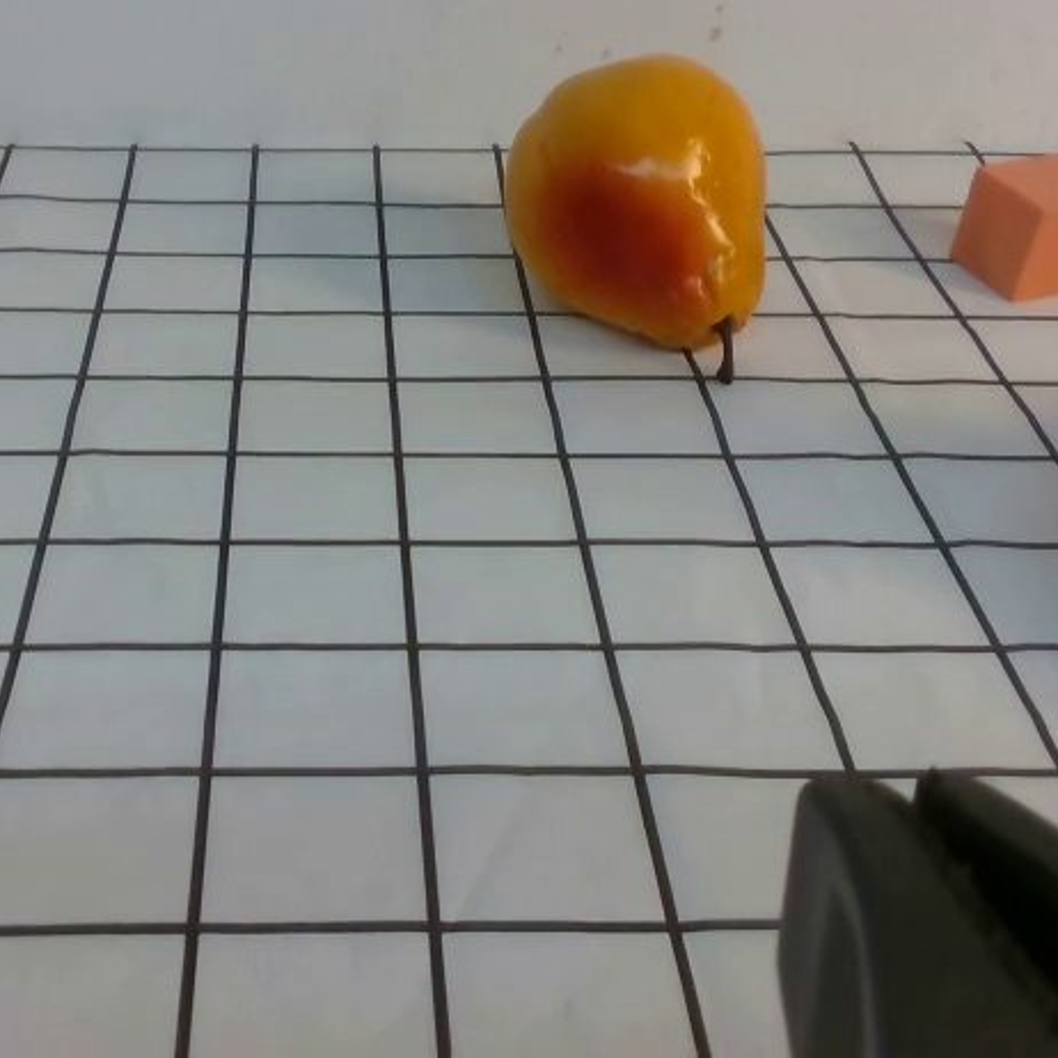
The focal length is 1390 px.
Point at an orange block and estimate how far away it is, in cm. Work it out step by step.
Position in the image: (1031, 216)
Opposite edges: (1024, 159), (1024, 298)
Size in the image = 298 - 159 = 139 px
Physical size: about 5.0 cm
Distance = focal length * physical size / size in the image = 1390 * 5.0 / 139 = 50.0 cm
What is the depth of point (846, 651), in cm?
36.1
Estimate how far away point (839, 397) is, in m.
0.452
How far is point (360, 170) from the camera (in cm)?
57.7
